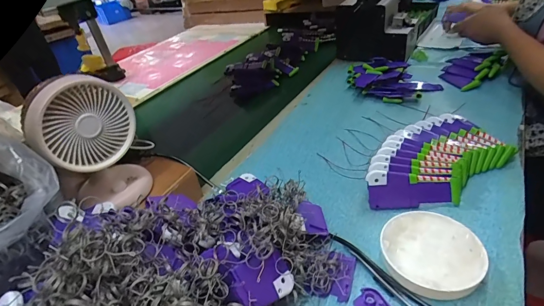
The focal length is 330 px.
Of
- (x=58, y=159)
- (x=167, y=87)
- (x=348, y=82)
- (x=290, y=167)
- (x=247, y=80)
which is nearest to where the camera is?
(x=58, y=159)

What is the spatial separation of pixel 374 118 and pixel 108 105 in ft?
1.539

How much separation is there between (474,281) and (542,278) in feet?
3.348

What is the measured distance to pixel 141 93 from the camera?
3.026ft

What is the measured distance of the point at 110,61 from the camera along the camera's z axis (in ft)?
3.449

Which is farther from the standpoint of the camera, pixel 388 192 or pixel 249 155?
pixel 249 155

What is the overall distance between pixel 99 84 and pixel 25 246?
0.183 meters

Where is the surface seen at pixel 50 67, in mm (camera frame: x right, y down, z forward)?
(-1521, -586, 2236)

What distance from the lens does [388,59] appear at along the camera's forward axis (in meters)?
0.799

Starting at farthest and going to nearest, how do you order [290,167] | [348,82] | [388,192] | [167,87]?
[167,87] → [348,82] → [290,167] → [388,192]

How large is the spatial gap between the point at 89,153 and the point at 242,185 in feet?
0.721

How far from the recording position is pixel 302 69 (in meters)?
0.930

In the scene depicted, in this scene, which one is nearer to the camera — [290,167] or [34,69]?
[290,167]

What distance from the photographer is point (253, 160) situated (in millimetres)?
576

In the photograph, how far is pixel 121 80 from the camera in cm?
103.9

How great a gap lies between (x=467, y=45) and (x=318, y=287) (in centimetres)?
77.7

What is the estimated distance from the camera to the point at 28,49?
2.105m

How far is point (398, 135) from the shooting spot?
514mm

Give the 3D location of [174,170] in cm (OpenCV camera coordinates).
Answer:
(-14.4, 2.6, 48.2)

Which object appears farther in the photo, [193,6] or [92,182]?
[193,6]

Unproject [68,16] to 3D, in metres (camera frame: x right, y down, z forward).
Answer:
(-0.612, -0.410, 0.980)

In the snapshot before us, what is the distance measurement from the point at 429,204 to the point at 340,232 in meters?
0.130

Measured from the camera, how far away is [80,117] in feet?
1.200
